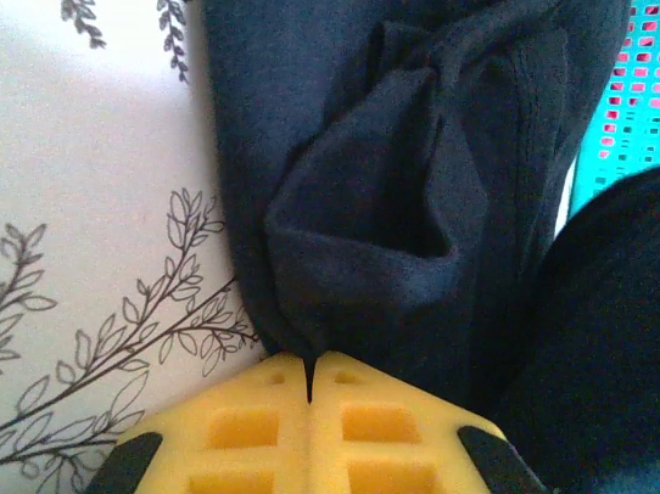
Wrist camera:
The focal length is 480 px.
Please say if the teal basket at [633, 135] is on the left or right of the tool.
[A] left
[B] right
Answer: B
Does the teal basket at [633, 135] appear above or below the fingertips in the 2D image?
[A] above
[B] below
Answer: A
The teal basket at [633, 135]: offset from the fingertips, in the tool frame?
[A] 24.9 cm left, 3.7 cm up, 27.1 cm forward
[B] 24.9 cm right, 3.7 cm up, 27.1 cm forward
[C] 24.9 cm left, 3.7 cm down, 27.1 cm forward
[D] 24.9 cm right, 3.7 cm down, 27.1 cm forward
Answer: D
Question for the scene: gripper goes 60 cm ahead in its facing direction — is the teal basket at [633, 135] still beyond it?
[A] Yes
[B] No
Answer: B
